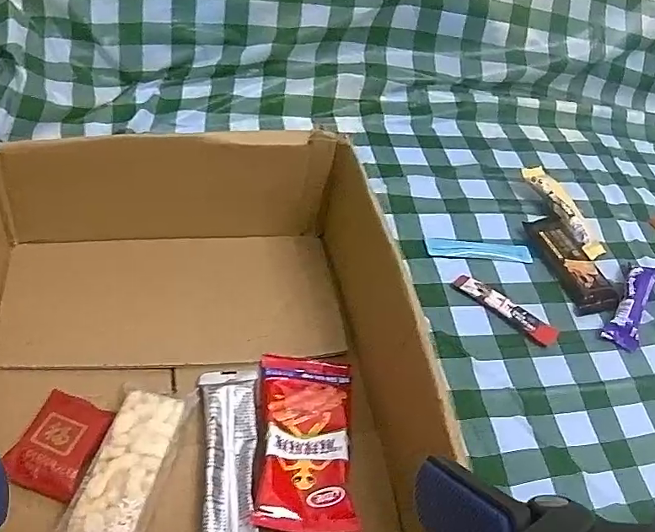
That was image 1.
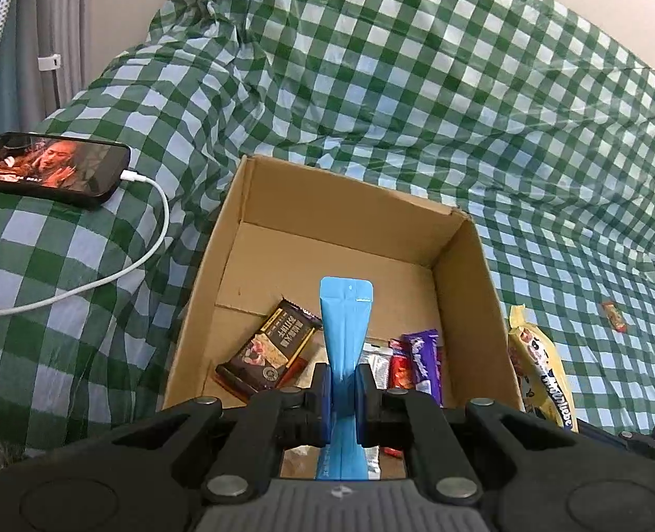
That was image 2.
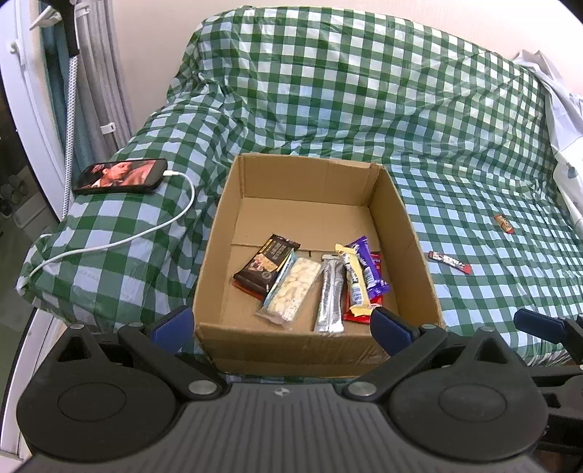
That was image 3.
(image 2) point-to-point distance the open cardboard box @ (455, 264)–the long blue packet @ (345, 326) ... 34.5 centimetres.
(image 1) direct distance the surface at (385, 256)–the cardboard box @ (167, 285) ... 18.3 centimetres.
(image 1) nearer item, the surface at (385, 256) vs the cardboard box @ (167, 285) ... The surface at (385, 256).
